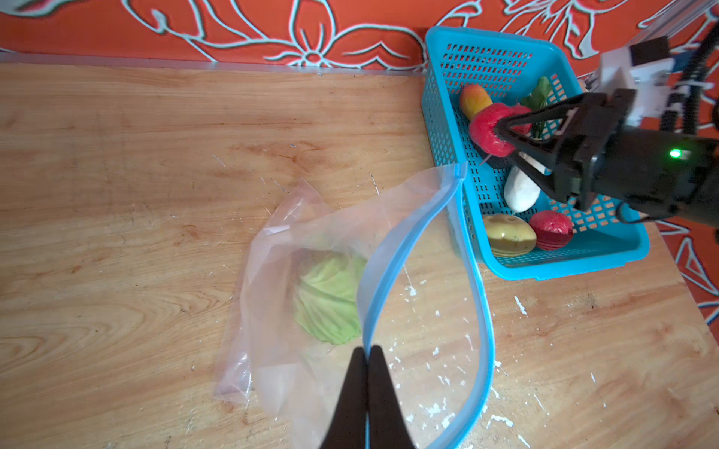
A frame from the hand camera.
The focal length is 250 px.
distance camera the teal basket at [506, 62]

44.1 cm

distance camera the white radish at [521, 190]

39.9 cm

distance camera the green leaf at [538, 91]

43.3 cm

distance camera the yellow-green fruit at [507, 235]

34.7 cm

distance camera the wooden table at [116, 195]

31.0 cm

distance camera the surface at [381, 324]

33.2 cm

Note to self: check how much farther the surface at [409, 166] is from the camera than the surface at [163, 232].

11.1 cm

